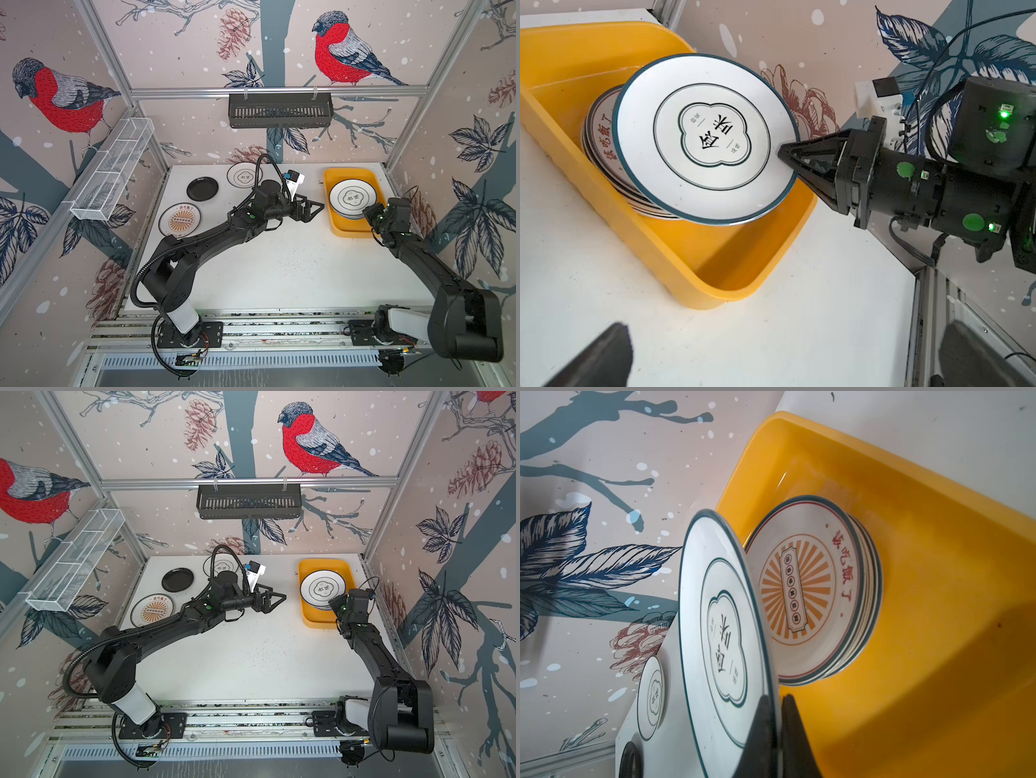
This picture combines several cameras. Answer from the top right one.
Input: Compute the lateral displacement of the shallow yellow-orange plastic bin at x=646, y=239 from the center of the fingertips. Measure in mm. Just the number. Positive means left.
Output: 121
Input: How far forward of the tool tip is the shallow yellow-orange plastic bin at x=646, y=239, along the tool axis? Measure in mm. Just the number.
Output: 165
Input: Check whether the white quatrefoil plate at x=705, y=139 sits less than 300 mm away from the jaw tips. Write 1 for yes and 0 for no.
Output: 1
